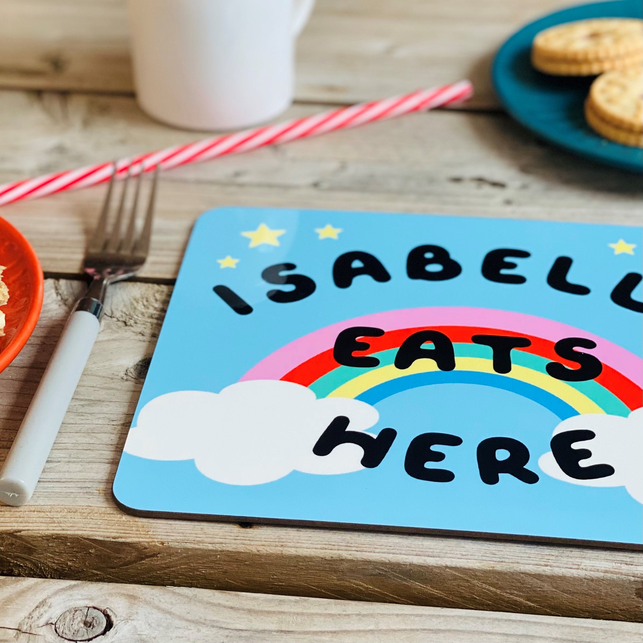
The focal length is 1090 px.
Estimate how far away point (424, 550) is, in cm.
36.2
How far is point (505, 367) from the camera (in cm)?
40.9
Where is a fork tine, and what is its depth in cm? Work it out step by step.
Position in the image: (148, 219)
Endpoints: (141, 254), (157, 165)
Size in the image = √((157 - 141)² + (254 - 165)²) = 90 px
Physical size ≈ 4.0 cm
Depth = focal length × physical size / size in the image = 1090 × 4.0 / 90 = 48.4 cm
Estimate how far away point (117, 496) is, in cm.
37.1
